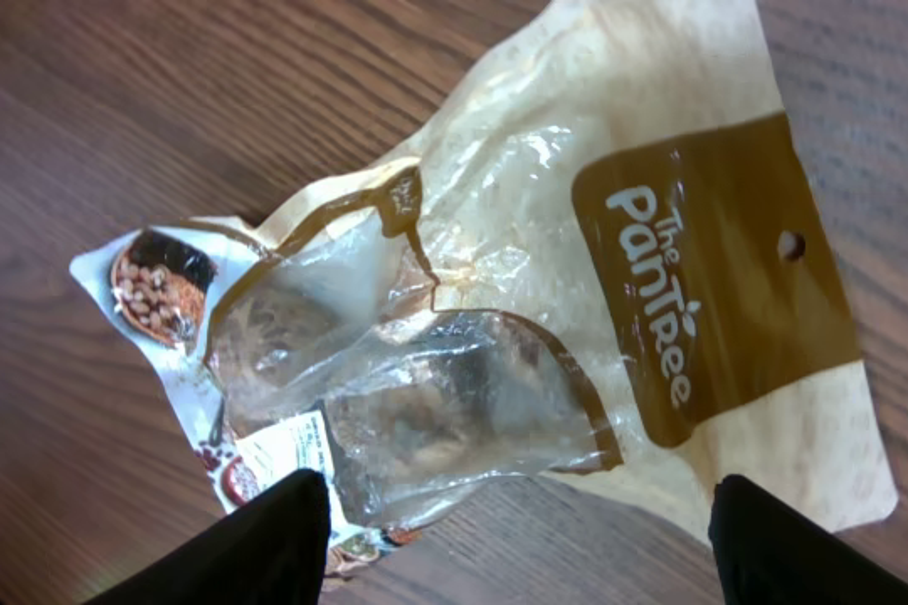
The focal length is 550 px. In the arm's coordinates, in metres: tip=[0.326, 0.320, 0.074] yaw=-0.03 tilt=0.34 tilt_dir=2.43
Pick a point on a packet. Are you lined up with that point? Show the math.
Packet: pixel (520, 303)
Spot straight below the gripper: (582, 382)
Offset right in the picture ≈ -0.019 m
Offset up in the picture ≈ 0.020 m
Picture right, in the arm's axes = (cos(yaw), sin(yaw)) = (cos(-0.03), sin(-0.03)) = (1.000, -0.030)
Picture up, in the arm's axes = (-sin(yaw), cos(yaw)) = (0.030, 1.000)
Move = offset right × picture right + offset up × picture up = -0.019 × (1.000, -0.030) + 0.020 × (0.030, 1.000) = (-0.018, 0.021) m
Goal = tip + move = (0.326, 0.320) + (-0.018, 0.021) = (0.308, 0.341) m
Distance to move = √((-0.018)² + 0.021²) = 0.028 m
Lined up (within 0.02 m)? 0.028 ≥ 0.02, so no
